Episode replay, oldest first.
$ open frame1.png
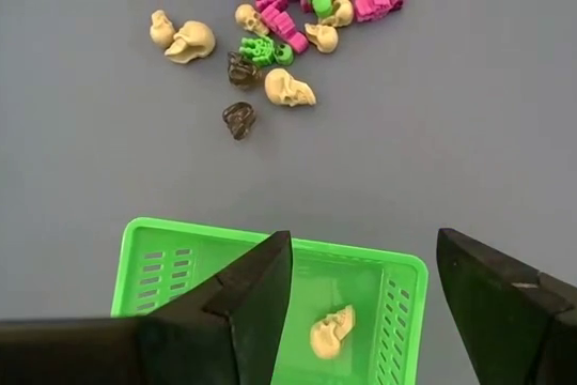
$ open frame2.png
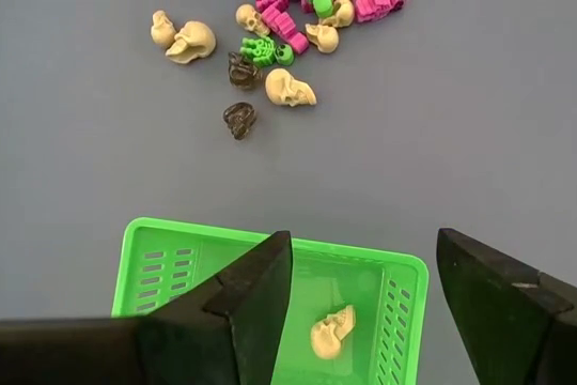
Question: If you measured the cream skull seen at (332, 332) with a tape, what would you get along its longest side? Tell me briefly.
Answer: Somewhere around 30 millimeters.

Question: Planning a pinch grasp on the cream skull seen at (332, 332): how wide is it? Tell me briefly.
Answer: Approximately 18 millimeters.

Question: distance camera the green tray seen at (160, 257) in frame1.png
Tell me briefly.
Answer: Its depth is about 195 millimeters.

